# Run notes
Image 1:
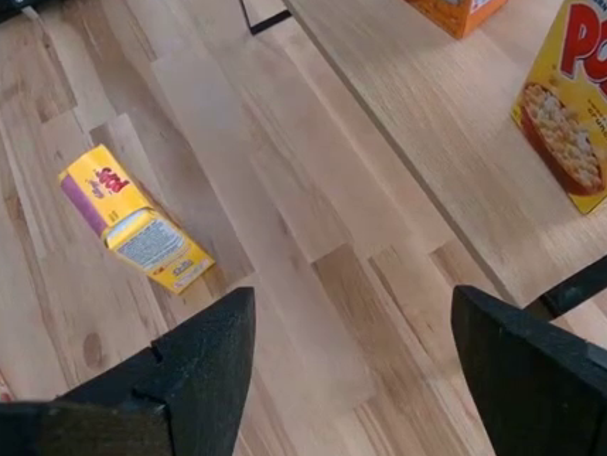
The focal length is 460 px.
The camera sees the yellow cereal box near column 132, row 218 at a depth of 30 centimetres.
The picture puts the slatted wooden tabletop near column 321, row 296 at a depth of 39 centimetres.
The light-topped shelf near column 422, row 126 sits 26 centimetres from the camera.
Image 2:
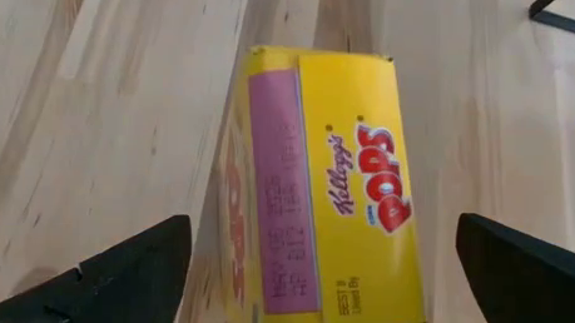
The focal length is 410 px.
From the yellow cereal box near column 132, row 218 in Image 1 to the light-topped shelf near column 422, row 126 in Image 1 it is 19 centimetres.
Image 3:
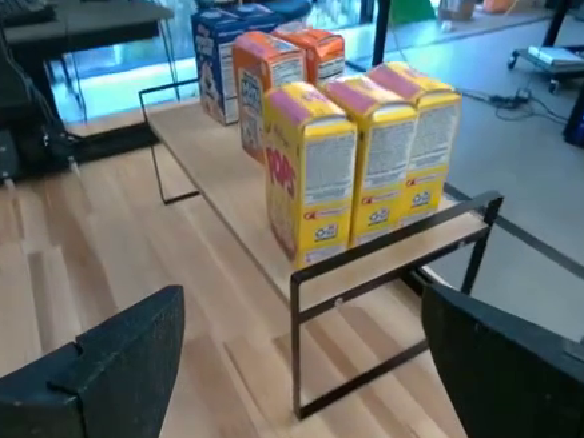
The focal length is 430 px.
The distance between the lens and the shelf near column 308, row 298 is 32 centimetres.
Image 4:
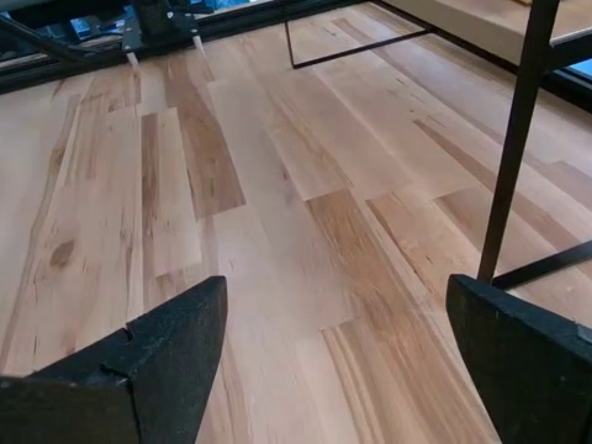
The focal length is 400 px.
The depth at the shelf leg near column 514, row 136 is 17 centimetres.
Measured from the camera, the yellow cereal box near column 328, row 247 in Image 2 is 9 centimetres away.
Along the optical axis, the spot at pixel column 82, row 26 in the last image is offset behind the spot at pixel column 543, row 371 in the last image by 84 centimetres.
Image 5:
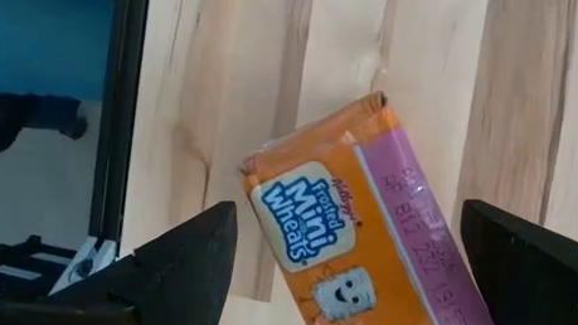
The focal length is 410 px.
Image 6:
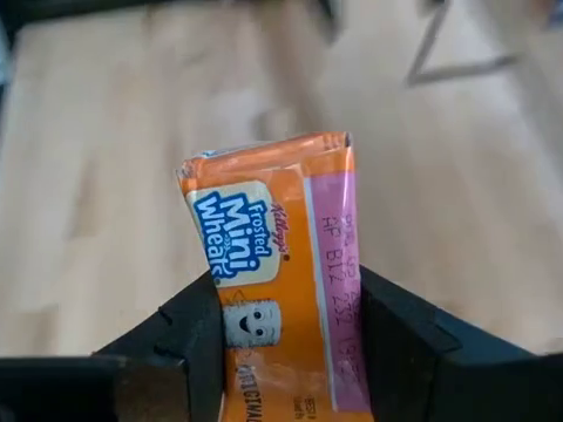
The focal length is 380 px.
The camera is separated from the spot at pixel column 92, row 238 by 39 centimetres.
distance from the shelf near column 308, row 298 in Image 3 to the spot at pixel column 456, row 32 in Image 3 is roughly 453 centimetres
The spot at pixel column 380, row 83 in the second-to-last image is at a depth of 21 centimetres.
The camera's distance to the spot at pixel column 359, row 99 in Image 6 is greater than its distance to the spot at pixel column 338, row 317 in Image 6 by 38 centimetres.
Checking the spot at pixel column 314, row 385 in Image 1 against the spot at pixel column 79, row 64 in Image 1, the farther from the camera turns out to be the spot at pixel column 79, row 64 in Image 1.
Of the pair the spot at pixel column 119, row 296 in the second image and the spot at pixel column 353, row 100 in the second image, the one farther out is the spot at pixel column 353, row 100 in the second image.
